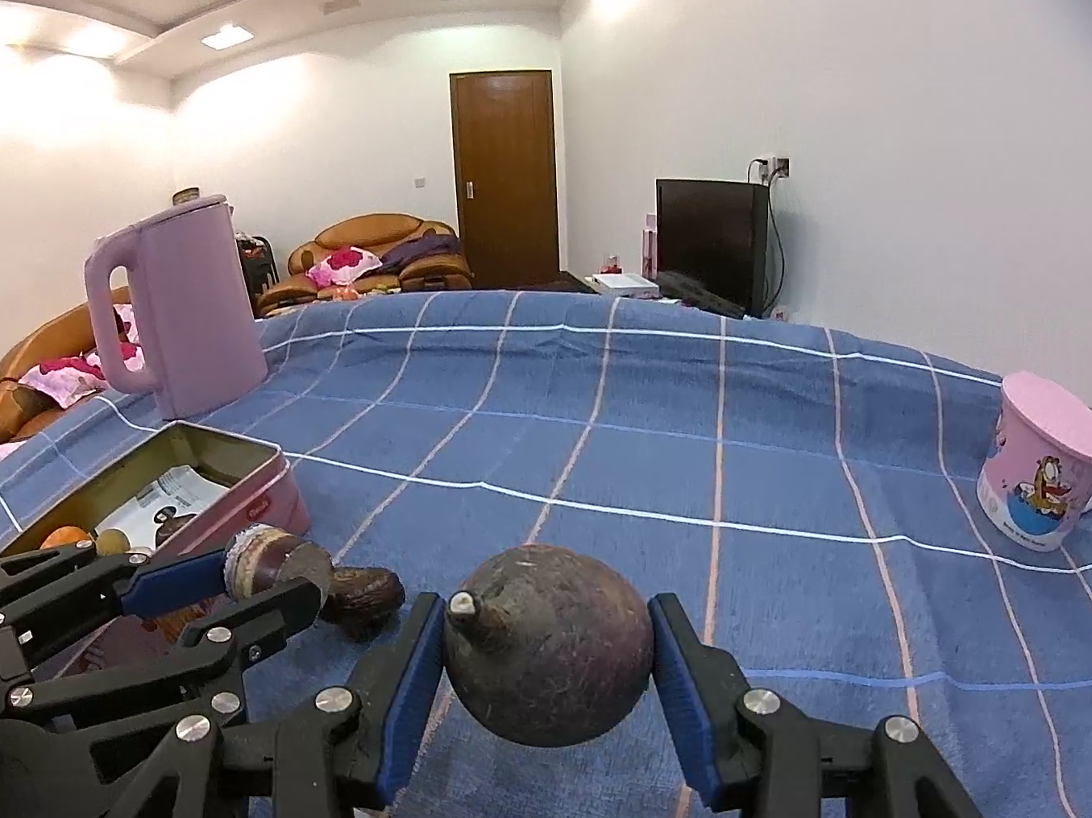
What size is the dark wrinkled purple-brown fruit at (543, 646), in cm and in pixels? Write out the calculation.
Physical span: about 4.4 cm
Edge pixels: (444, 646), (653, 646)
Span in pixels = 653 - 444 = 209 px
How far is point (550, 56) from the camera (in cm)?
315.1
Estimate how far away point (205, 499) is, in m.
0.28
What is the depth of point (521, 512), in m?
0.26
